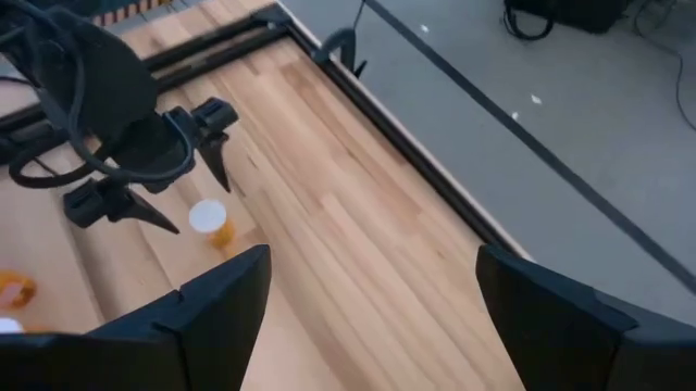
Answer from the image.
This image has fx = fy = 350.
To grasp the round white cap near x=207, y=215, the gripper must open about 4.4 cm.
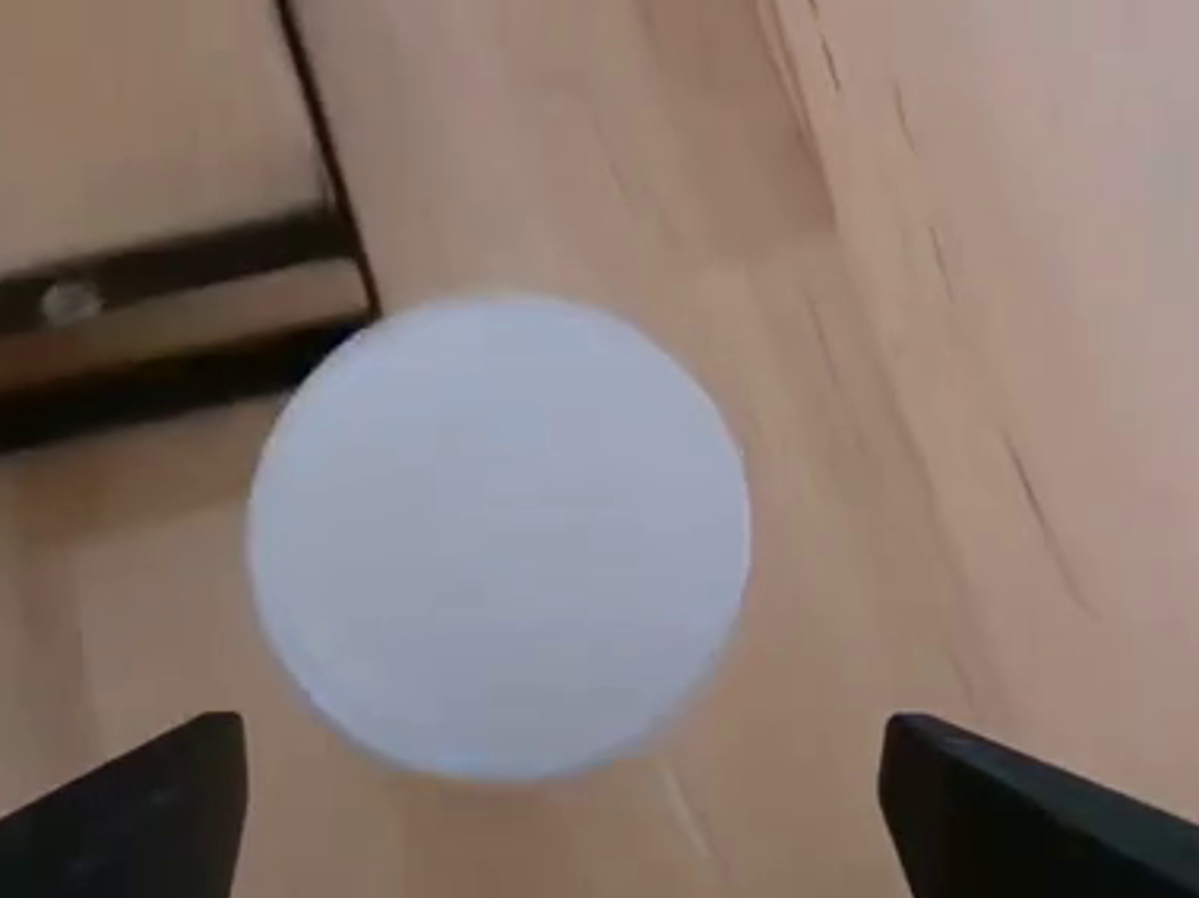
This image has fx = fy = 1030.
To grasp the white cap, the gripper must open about 4.1 cm.
